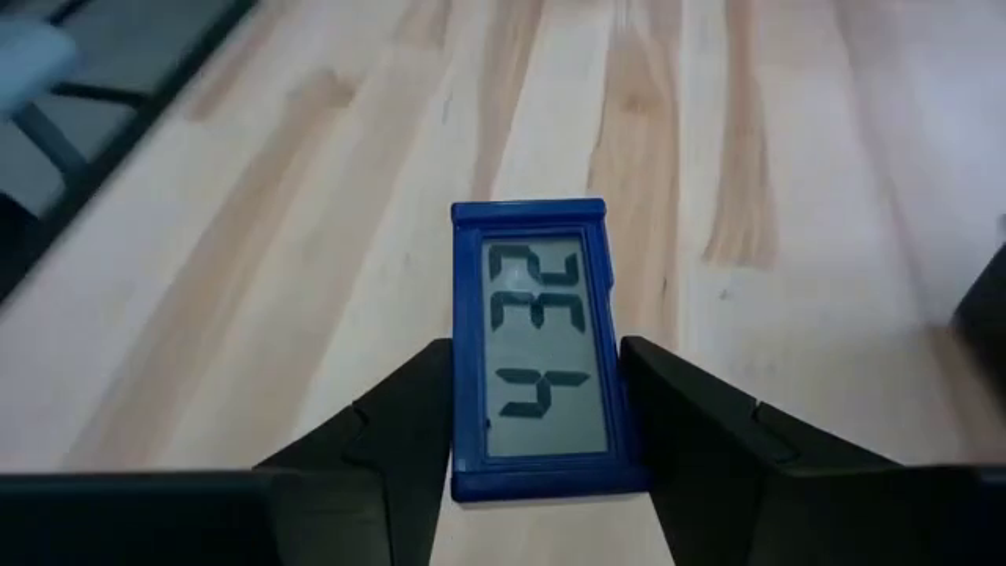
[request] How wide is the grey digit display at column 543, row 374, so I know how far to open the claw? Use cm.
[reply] 2.0 centimetres
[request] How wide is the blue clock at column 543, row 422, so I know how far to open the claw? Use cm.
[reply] 3.1 centimetres
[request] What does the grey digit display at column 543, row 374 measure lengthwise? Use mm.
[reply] 43 millimetres
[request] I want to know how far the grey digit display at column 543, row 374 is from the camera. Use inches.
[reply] 3.7 inches
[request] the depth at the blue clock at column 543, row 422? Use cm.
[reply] 9.1 centimetres
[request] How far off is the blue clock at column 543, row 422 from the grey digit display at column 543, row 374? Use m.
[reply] 0.009 metres
